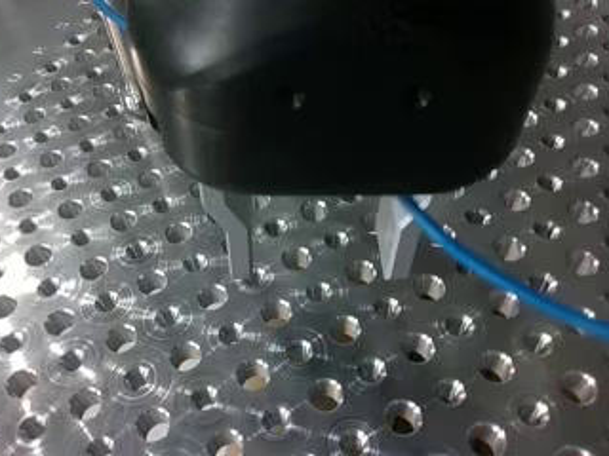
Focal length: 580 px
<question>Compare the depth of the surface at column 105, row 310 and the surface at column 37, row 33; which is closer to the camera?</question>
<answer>surface at column 105, row 310</answer>
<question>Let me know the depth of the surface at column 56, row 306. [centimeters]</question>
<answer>17.1</answer>
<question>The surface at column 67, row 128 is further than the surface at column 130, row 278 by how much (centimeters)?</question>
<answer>4.5</answer>
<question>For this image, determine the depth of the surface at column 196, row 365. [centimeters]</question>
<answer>15.7</answer>
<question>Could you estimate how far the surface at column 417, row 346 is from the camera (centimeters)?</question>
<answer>16.0</answer>
